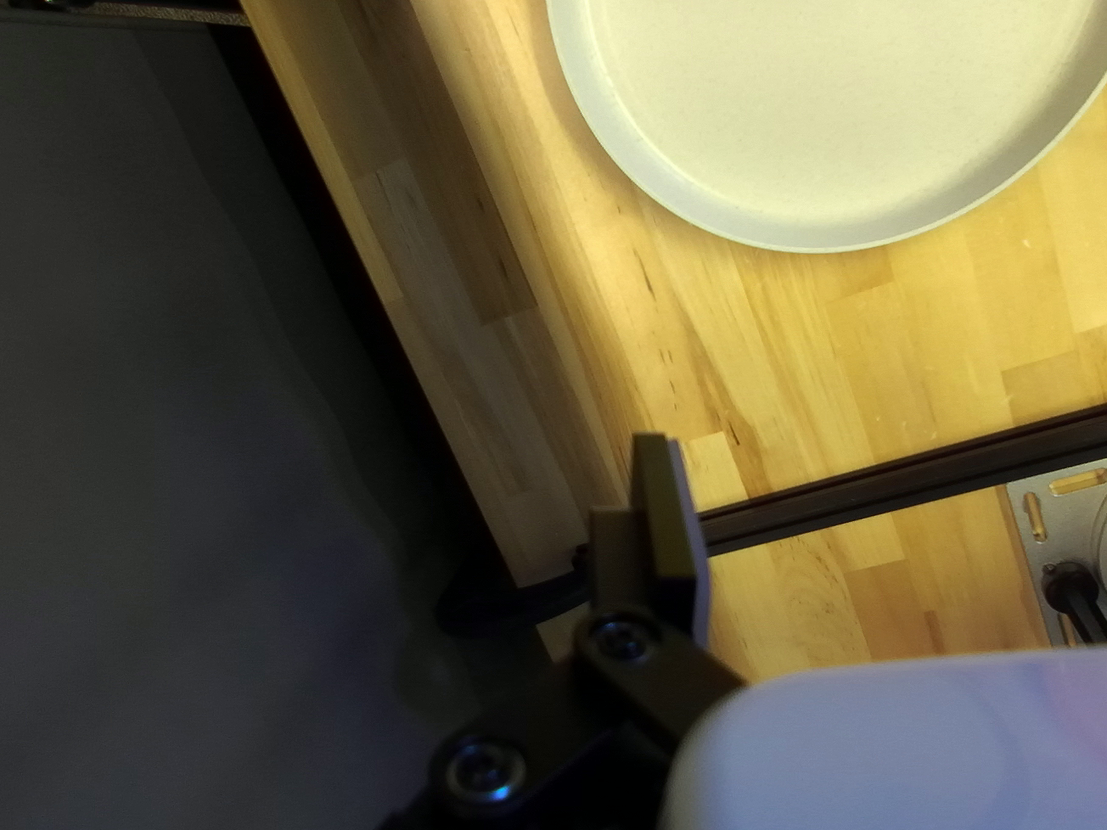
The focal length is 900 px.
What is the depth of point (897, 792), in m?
0.067
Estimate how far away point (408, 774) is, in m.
0.577
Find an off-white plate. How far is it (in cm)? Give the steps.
Pixel: (819, 119)
Endpoints: (587, 122), (1072, 122)
Apparent size = 1072 - 587 = 485 px
Physical size ≈ 21.4 cm
Depth = focal length * physical size / apparent size = 900 * 21.4 / 485 = 39.7 cm
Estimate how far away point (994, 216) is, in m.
0.421
